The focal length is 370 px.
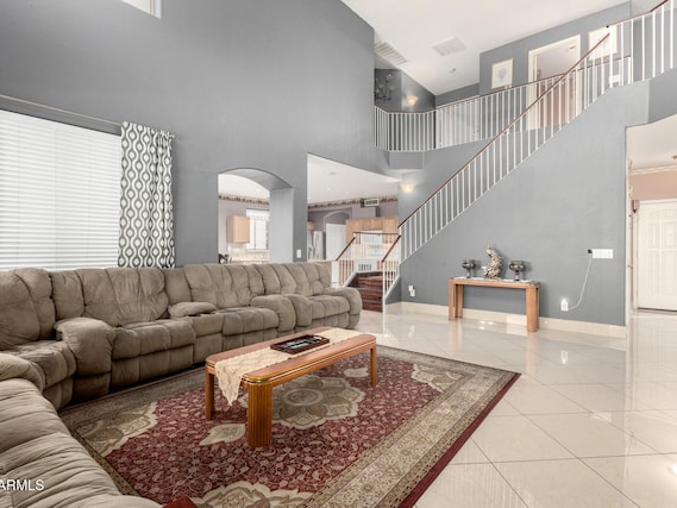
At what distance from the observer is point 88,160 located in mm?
3717

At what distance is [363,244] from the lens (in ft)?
37.2

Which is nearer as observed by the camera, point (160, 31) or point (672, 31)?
point (160, 31)

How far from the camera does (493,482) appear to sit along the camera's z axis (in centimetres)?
186

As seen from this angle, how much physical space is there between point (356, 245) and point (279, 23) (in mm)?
6501

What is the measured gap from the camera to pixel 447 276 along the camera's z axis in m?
6.63

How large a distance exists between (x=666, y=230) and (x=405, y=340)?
20.6 feet

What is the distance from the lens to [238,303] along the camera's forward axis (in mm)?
4526

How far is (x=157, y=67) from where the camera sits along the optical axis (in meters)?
4.20

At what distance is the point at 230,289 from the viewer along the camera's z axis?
448 cm

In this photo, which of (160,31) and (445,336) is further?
(445,336)

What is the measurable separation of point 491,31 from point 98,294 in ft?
27.5

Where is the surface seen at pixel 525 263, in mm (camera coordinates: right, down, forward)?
(2974, 151, 5841)

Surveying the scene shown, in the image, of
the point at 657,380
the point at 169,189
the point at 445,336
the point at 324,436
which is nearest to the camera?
the point at 324,436

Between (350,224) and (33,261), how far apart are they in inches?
397

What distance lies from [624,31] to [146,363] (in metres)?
9.14

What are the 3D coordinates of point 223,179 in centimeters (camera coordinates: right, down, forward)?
(-270, -176, 863)

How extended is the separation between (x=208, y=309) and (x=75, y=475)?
2.76m

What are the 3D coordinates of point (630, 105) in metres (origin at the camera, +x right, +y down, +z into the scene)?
(3.95, -2.02, 4.97)

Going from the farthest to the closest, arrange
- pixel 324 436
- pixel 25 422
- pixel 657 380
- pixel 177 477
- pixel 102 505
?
pixel 657 380 > pixel 324 436 > pixel 177 477 > pixel 25 422 > pixel 102 505

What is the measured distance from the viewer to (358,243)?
1201cm

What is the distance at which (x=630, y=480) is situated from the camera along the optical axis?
6.13 ft

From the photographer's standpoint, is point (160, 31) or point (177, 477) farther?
point (160, 31)
